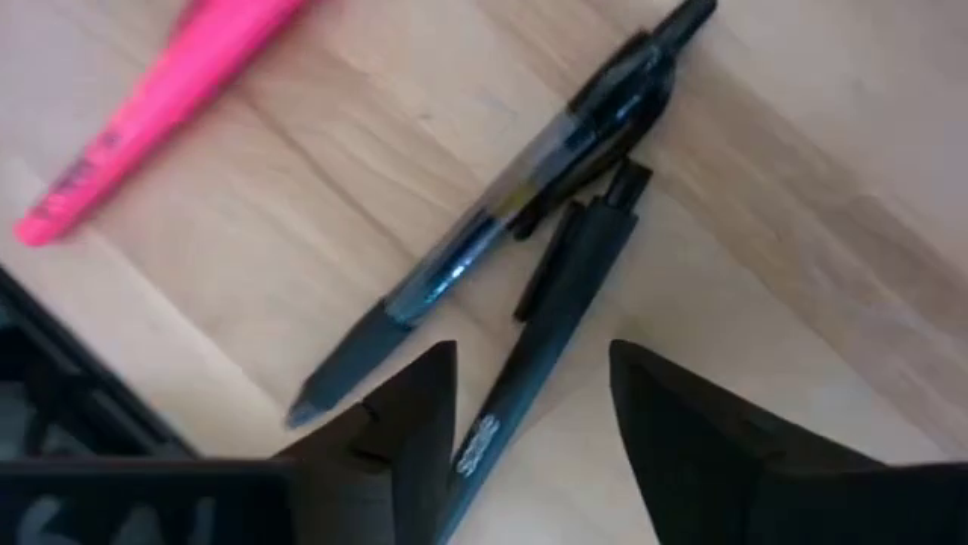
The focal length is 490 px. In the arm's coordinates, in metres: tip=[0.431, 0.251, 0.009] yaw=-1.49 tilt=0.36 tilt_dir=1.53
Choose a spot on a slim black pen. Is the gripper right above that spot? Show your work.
Slim black pen: at (533, 356)
Where the gripper would land: (533, 358)
Offset right in the image ≈ 0.001 m
Offset up in the image ≈ 0.002 m
Image right, in the arm's axes = (cos(yaw), sin(yaw)) = (cos(-1.49), sin(-1.49)) = (0.081, -0.997)
Image up, in the arm's axes = (-sin(yaw), cos(yaw)) = (0.997, 0.081)
Move = offset right × image right + offset up × image up = 0.001 × (0.081, -0.997) + 0.002 × (0.997, 0.081) = (0.002, -0.001) m
Target = tip + move = (0.431, 0.251) + (0.002, -0.001) = (0.433, 0.250) m
Length of the move = √(0.002² + (-0.001)²) = 0.002 m
Lined up (within 0.02 m)? 0.002 < 0.02, so yes
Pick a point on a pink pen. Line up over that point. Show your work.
Pink pen: at (167, 74)
Where the gripper would land: (533, 358)
Offset right in the image ≈ -0.088 m
Offset up in the image ≈ 0.060 m
Image right, in the arm's axes = (cos(yaw), sin(yaw)) = (cos(-1.49), sin(-1.49)) = (0.081, -0.997)
Image up, in the arm's axes = (-sin(yaw), cos(yaw)) = (0.997, 0.081)
Move = offset right × image right + offset up × image up = -0.088 × (0.081, -0.997) + 0.060 × (0.997, 0.081) = (0.053, 0.093) m
Target = tip + move = (0.431, 0.251) + (0.053, 0.093) = (0.484, 0.344) m
Length of the move = √(0.053² + 0.093²) = 0.107 m
Lined up already (within 0.02 m)? 0.107 ≥ 0.02, so no
